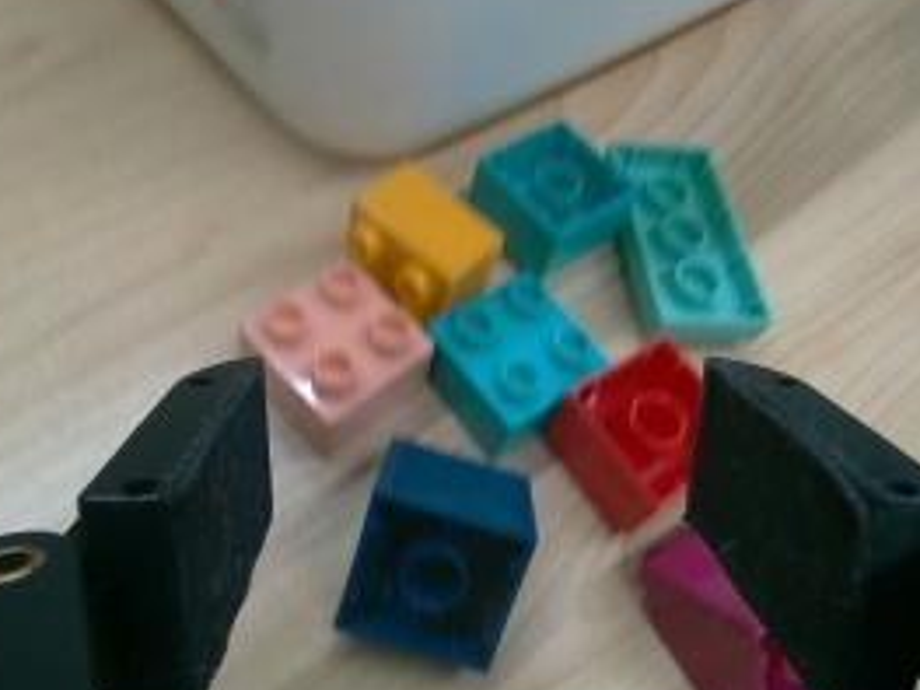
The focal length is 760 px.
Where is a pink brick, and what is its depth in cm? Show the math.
Location: (344, 348)
Edges: (297, 289), (380, 415)
Apparent size = √((380 − 297)² + (415 − 289)²) = 151 px
Physical size ≈ 3.4 cm
Depth = focal length × physical size / apparent size = 760 × 3.4 / 151 = 17.1 cm
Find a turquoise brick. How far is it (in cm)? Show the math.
Location: (515, 352)
Edges: (448, 405), (562, 313)
Apparent size = √((562 − 448)² + (405 − 313)²) = 146 px
Physical size ≈ 3.5 cm
Depth = focal length × physical size / apparent size = 760 × 3.5 / 146 = 18.2 cm
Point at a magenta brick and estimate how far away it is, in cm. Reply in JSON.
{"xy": [736, 667], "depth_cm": 14.5}
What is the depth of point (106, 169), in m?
0.207
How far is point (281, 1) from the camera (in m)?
0.175
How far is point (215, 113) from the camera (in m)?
0.223
